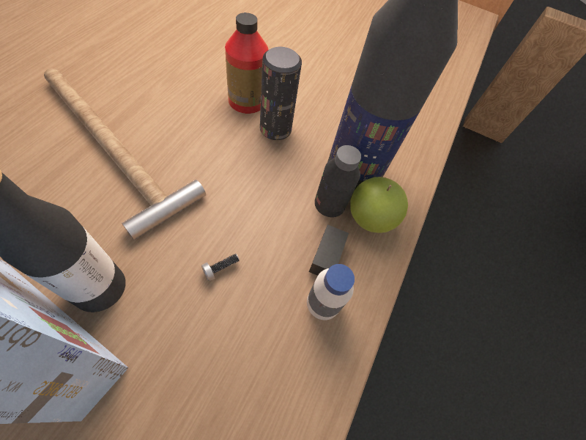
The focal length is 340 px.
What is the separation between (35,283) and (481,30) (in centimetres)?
100.0

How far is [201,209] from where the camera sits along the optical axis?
0.475 meters

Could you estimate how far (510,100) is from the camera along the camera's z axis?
143.5cm

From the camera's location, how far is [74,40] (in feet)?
2.034

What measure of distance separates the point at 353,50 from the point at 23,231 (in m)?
0.664

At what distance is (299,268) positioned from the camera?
448 millimetres

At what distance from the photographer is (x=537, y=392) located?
3.450 ft

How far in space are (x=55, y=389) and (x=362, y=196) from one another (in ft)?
1.211

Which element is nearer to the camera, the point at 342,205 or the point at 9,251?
the point at 9,251

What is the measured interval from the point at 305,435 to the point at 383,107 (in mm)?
361

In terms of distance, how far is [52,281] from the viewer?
30.3 centimetres

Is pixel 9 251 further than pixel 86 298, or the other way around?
pixel 86 298

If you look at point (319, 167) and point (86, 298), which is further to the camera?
point (319, 167)

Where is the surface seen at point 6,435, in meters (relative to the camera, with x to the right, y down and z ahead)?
(-0.277, 0.208, 0.327)

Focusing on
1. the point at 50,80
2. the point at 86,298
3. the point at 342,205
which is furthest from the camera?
the point at 50,80

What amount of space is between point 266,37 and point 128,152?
392 millimetres

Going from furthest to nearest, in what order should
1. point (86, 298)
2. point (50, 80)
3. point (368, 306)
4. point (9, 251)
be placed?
point (50, 80) > point (368, 306) > point (86, 298) > point (9, 251)

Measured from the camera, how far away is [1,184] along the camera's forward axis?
0.226 meters

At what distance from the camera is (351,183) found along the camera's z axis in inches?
16.84

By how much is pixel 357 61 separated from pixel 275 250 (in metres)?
0.456

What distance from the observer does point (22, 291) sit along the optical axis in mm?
301

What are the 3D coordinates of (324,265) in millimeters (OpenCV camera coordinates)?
(39, 56, 422)

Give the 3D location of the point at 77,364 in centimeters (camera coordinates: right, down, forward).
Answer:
(-17.3, 11.6, 27.1)
